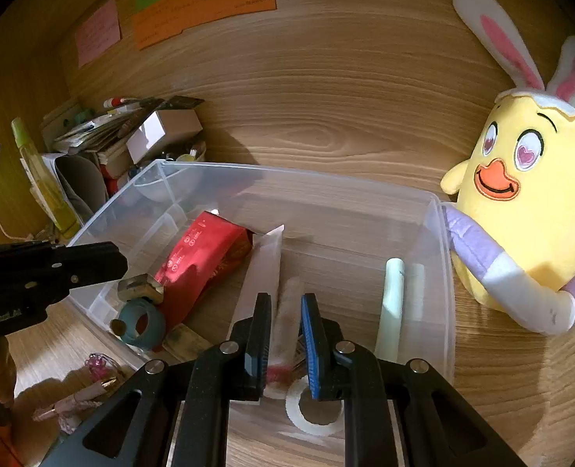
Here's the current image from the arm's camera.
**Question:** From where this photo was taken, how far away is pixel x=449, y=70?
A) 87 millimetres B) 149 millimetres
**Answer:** B) 149 millimetres

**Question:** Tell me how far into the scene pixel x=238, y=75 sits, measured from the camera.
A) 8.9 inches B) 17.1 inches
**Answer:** A) 8.9 inches

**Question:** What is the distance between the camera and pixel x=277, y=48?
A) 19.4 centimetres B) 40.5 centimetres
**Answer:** A) 19.4 centimetres

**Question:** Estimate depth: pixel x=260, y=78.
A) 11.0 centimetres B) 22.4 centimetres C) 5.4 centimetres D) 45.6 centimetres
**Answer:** B) 22.4 centimetres

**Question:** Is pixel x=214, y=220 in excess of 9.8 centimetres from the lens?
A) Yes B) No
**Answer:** A) Yes

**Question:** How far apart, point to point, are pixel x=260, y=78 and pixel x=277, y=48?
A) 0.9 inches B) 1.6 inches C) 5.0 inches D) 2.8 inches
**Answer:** B) 1.6 inches

